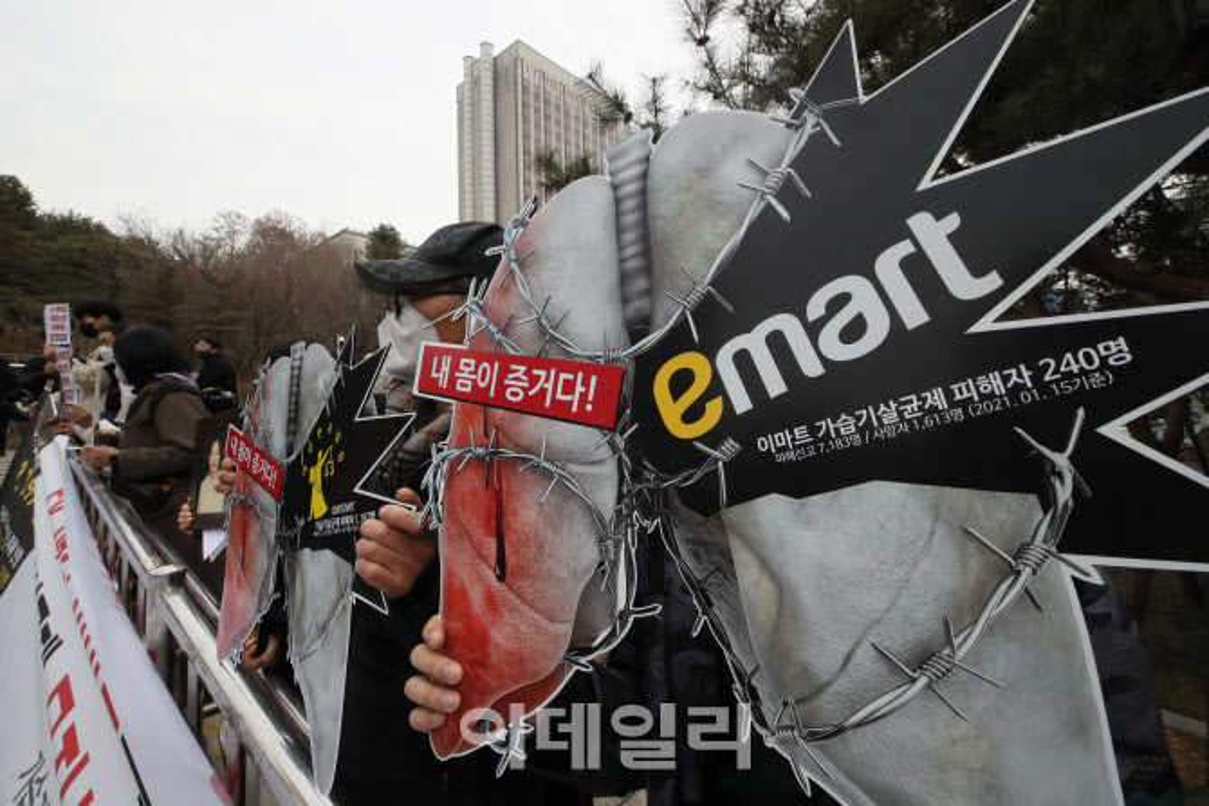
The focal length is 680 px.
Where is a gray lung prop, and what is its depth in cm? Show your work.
Position in the image: (545, 507)
Endpoints: (475, 745), (578, 183)
Apparent size = √((578 − 475)² + (745 − 183)²) = 571 px
True size ≈ 51.4 cm
Distance = focal length × true size ÷ apparent size = 680 × 51.4 ÷ 571 = 61.2 cm
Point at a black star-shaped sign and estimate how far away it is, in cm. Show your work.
Position in the image: (340, 466)
Endpoints: (354, 329), (354, 595)
Apparent size = 595 − 329 = 266 px
True size ≈ 35.3 cm
Distance = focal length × true size ÷ apparent size = 680 × 35.3 ÷ 266 = 90.2 cm
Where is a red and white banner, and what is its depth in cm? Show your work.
Position in the image: (522, 383)
Endpoints: (419, 368), (619, 397)
Apparent size = √((619 − 419)² + (397 − 368)²) = 202 px
True size ≈ 18.3 cm
Distance = focal length × true size ÷ apparent size = 680 × 18.3 ÷ 202 = 61.6 cm
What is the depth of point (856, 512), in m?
0.49
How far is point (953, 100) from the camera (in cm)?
46.3
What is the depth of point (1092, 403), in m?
0.42
